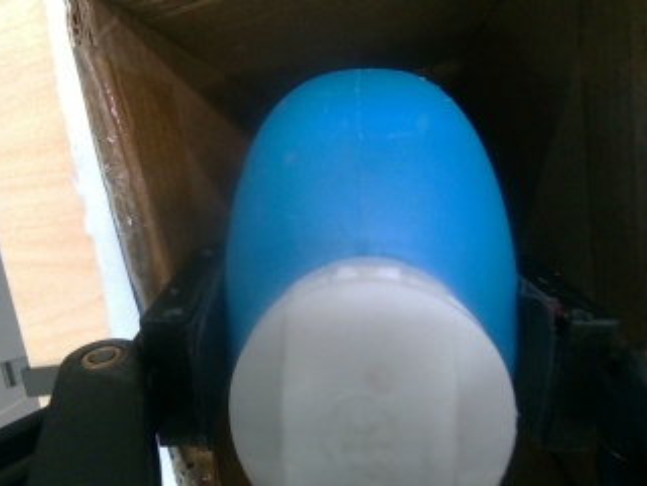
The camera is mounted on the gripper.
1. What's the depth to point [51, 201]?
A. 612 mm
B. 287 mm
B
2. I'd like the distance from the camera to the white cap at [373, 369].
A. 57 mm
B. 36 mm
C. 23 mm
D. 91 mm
A
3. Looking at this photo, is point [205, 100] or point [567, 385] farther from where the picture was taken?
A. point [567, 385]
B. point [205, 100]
B
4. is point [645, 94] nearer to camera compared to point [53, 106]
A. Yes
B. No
A
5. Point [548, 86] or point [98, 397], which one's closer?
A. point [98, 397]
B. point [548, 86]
A
